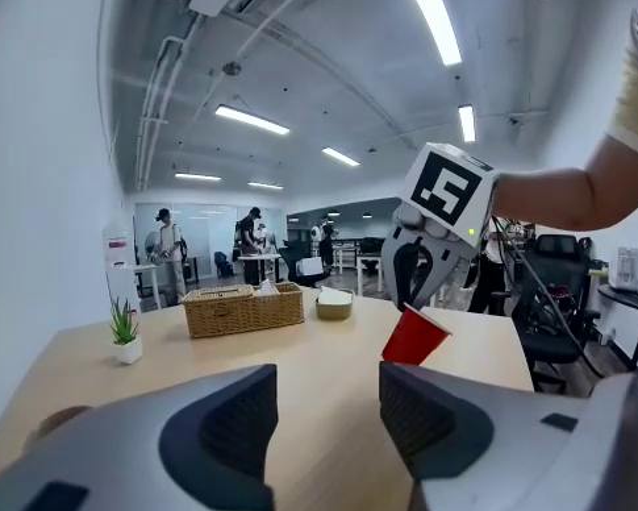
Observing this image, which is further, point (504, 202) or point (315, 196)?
point (315, 196)

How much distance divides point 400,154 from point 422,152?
531.3cm

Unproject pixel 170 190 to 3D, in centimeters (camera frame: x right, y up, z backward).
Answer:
(-396.1, 178.2, -452.8)

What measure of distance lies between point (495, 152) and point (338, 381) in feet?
17.439

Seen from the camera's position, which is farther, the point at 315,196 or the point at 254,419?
the point at 315,196

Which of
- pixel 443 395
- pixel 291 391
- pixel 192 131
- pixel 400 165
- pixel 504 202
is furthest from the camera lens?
pixel 400 165

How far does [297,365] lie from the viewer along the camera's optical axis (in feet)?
1.067

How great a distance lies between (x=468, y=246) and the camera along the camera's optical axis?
0.581 ft

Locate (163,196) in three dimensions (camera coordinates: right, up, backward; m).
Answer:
(-4.046, 1.575, -4.387)

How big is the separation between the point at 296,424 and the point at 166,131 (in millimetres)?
4791

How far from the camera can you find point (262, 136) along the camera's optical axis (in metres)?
3.931

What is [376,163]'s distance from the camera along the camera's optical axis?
476.3 centimetres

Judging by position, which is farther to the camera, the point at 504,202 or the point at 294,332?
the point at 294,332

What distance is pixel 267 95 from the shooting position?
2766 mm

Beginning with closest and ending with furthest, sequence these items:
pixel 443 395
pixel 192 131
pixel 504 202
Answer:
pixel 443 395 → pixel 504 202 → pixel 192 131

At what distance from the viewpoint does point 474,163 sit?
0.132 meters

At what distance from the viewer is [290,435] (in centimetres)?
17.8

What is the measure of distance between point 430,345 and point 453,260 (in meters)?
0.100

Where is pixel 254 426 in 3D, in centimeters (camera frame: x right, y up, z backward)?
(-2.7, -6.8, -6.2)

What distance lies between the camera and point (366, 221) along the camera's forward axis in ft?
16.829

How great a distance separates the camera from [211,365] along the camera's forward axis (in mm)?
319

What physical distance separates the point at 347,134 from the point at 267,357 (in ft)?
15.472

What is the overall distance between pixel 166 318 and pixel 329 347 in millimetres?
550
